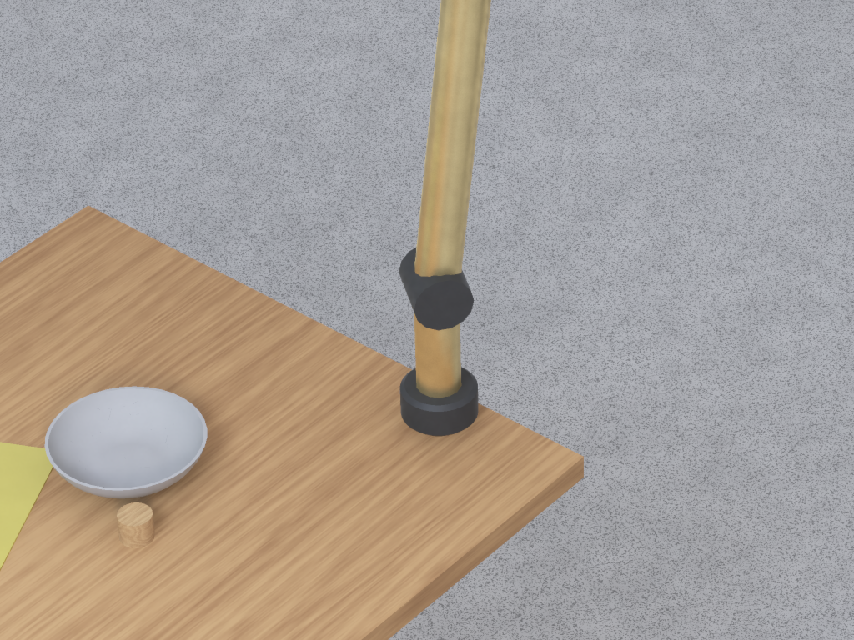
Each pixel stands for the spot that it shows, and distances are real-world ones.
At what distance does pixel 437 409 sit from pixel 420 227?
0.179 m

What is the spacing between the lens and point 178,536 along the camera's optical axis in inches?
104.37

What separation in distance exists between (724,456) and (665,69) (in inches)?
33.40

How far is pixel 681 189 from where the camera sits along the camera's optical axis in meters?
4.189

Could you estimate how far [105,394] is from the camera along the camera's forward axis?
275.3cm

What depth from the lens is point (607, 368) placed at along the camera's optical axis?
3.888m

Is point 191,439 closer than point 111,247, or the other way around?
point 191,439

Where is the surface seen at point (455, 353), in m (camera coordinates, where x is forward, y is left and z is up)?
(2.714, -0.025, -0.029)

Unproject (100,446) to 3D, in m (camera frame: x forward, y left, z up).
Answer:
(2.741, 0.286, -0.111)

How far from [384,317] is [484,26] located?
4.870 ft

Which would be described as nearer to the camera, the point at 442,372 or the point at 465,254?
the point at 442,372

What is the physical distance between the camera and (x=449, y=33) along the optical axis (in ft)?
8.261

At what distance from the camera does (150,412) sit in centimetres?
275.6

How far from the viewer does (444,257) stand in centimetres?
264.4

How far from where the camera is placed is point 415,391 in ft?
8.998

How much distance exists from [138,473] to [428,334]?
28.0 cm

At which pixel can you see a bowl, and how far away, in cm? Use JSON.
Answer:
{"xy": [126, 441], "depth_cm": 274.6}

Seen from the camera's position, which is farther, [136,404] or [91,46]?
[91,46]
